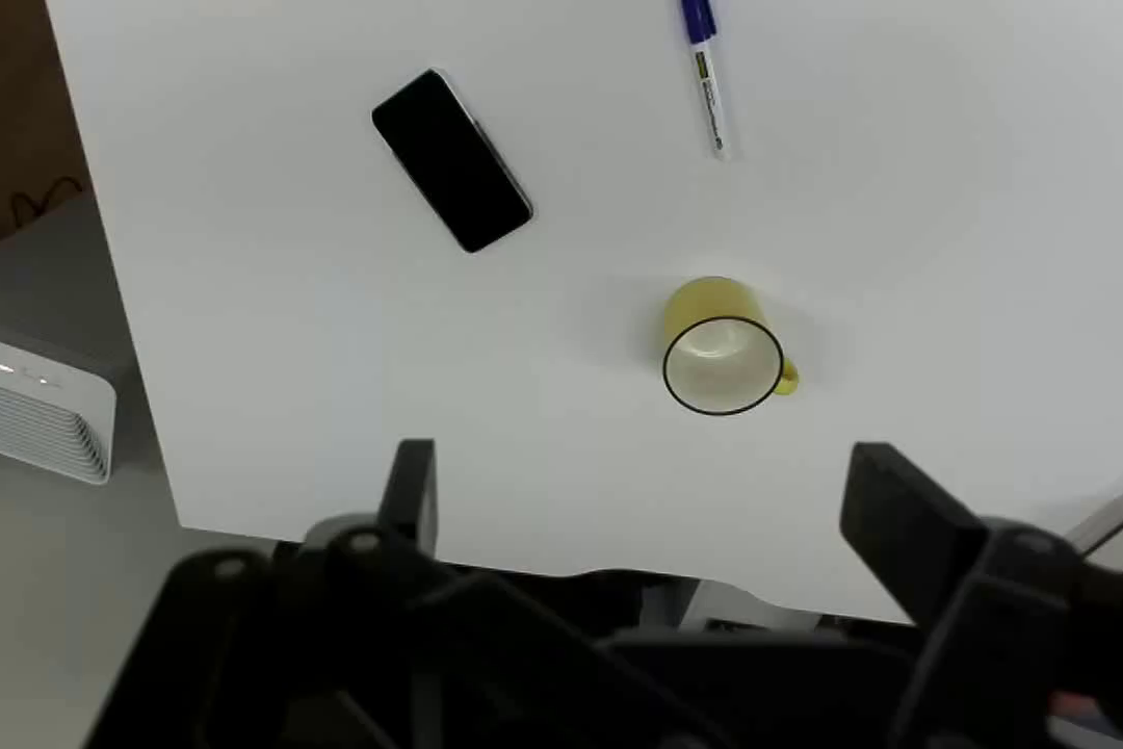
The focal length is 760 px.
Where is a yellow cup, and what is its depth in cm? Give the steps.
Pixel: (727, 367)
Endpoints: (680, 287), (749, 408)
Span in the image = sqrt((749 - 680)^2 + (408 - 287)^2) = 139 px
True span ≈ 12.1 cm
Distance = focal length * true span / span in the image = 760 * 12.1 / 139 = 66.2 cm
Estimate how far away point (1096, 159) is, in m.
0.586
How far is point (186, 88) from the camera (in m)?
0.638
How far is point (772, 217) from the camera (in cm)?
64.1
